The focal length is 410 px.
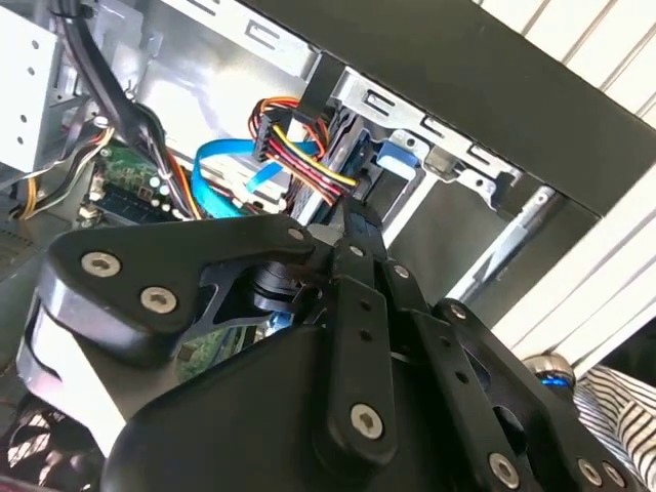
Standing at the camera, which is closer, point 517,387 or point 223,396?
point 223,396

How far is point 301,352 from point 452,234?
193 mm

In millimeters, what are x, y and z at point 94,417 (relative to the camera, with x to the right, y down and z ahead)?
(-39, 30, 68)

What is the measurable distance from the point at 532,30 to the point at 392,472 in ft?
1.046

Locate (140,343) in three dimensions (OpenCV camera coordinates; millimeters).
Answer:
(-31, 17, 68)

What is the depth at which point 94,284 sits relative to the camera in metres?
0.069

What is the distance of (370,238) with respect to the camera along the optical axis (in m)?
0.144

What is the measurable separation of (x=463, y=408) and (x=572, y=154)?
11.9 centimetres

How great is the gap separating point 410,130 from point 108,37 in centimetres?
19.5

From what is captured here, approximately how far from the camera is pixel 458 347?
98 mm

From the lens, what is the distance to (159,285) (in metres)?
0.077

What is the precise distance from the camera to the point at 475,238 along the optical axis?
0.208 m

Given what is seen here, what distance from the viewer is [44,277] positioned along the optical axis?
0.069 meters

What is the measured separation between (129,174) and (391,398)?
1.044 ft

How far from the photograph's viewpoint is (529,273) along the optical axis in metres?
0.178

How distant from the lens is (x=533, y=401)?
0.098 m

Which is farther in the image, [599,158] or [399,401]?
[599,158]

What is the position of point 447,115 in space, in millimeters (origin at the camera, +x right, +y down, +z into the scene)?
(44, -46, 146)

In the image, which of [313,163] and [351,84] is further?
[313,163]

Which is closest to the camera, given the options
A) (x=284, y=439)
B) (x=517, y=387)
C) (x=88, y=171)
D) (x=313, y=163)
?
(x=284, y=439)

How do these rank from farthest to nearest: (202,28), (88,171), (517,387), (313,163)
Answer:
(88,171) > (202,28) > (313,163) > (517,387)

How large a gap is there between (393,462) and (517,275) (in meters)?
0.133

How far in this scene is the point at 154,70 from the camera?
303mm
